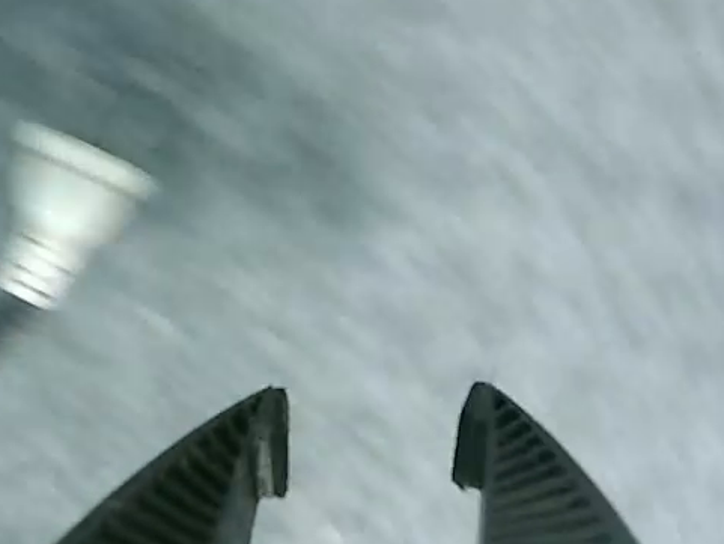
I'd like the distance from the camera to the spot at (319,238). I need it in meters. Use a full sentence.
=> The camera's distance to the spot at (319,238) comes out to 0.172 m.
What's the distance from my viewpoint to the spot at (121,210), in meters? Use a full sentence.
=> The spot at (121,210) lies at roughly 0.169 m from the camera.
the depth at the spot at (565,143), in meters? Use a full sentence.
=> The distance between the lens and the spot at (565,143) is 0.171 m.
Less than 0.1 m between the lens and the spot at (431,154)?
=> no
Give me the depth of the spot at (593,359). I need it in meters. Use a full sentence.
=> Along the camera's viewing axis, the spot at (593,359) is 0.182 m out.
How far from the camera would you say the spot at (83,335) is, in meters? Use a full sentence.
=> The spot at (83,335) appears at a camera distance of 0.174 m.
how far the spot at (121,210) from the spot at (83,335)
I need it in meters. Use a full sentence.
=> distance from the spot at (121,210) to the spot at (83,335) is roughly 0.034 m
How far off is the spot at (661,320) from whoever took this picture, in meters? Tell me briefly.
=> The spot at (661,320) sits 0.181 m from the camera.
